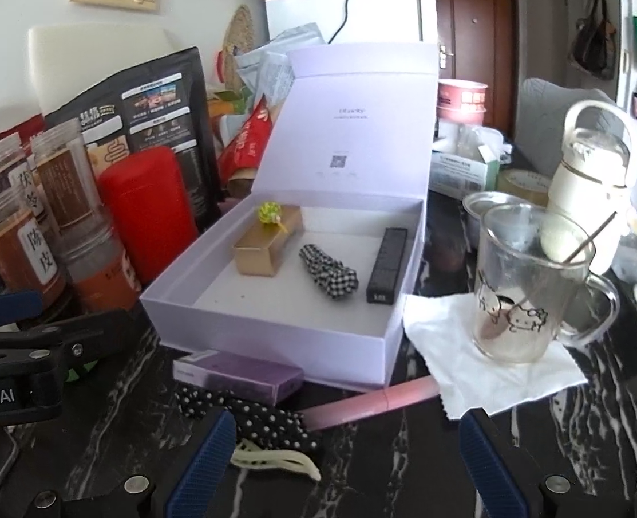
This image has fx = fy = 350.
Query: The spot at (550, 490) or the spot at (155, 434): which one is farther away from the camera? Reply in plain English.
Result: The more distant is the spot at (155, 434).
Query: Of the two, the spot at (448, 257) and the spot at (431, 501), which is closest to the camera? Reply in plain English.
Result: The spot at (431, 501), by the look of it.
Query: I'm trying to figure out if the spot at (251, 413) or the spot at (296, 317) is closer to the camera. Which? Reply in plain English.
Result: I'd say the spot at (251, 413).
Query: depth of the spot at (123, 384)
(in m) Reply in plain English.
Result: 0.281m or so.
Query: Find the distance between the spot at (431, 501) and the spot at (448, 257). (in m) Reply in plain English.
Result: Approximately 0.274m.
